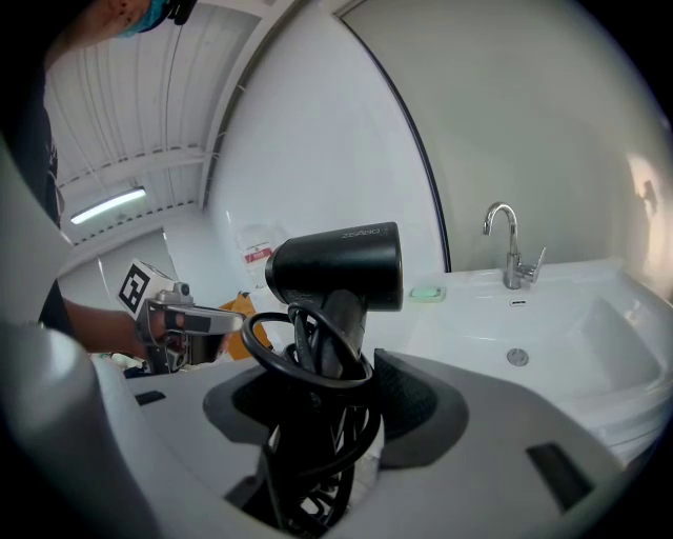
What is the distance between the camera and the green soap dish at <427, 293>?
About 50.1 cm.
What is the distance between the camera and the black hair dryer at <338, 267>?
About 11.5 cm.
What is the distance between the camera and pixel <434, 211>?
About 55.4 cm.
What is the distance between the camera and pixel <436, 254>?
About 52.5 cm.
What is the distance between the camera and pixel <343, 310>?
About 10.4 cm.
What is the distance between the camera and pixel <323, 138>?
About 63.1 cm.
